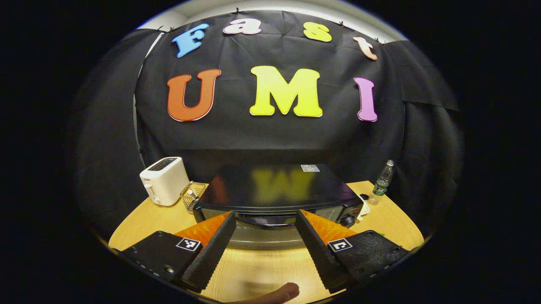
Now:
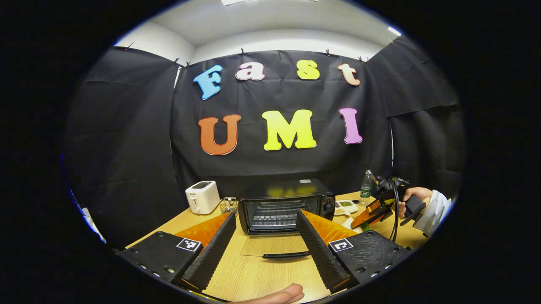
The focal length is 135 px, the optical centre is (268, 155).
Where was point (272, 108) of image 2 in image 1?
[267, 63]
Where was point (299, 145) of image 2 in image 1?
[299, 111]
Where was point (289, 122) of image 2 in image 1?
[288, 81]
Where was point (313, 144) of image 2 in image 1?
[318, 113]
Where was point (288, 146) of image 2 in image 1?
[284, 111]
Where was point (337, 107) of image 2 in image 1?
[350, 75]
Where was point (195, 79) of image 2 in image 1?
[174, 39]
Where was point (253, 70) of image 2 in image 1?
[247, 25]
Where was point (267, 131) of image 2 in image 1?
[256, 90]
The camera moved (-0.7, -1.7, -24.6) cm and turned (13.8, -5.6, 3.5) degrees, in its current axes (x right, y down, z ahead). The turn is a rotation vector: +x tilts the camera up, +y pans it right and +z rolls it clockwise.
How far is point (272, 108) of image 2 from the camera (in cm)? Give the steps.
Same point in image 1: (267, 63)
Lens distortion: too large to triangulate
Depth by eye ≈ 87.9 cm
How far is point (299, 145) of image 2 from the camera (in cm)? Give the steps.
Same point in image 1: (299, 111)
Lens distortion: too large to triangulate
Depth by eye ≈ 86.4 cm
